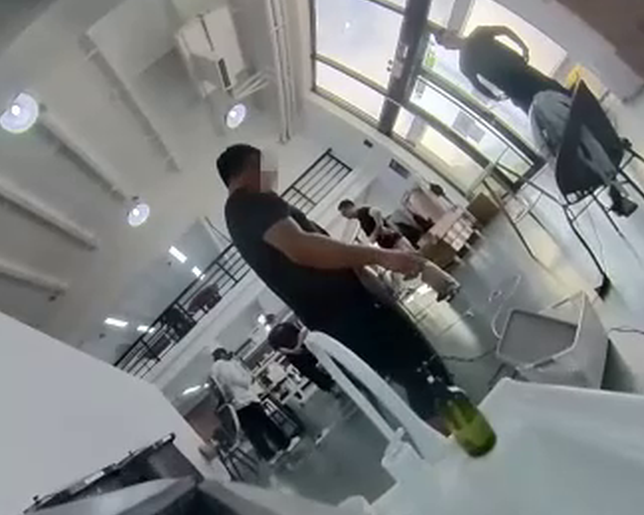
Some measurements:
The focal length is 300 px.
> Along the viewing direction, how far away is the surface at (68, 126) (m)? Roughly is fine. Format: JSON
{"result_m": 3.9}
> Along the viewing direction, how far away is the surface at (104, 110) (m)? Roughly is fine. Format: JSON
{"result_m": 4.4}
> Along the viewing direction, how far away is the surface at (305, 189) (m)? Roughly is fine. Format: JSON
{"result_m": 7.1}
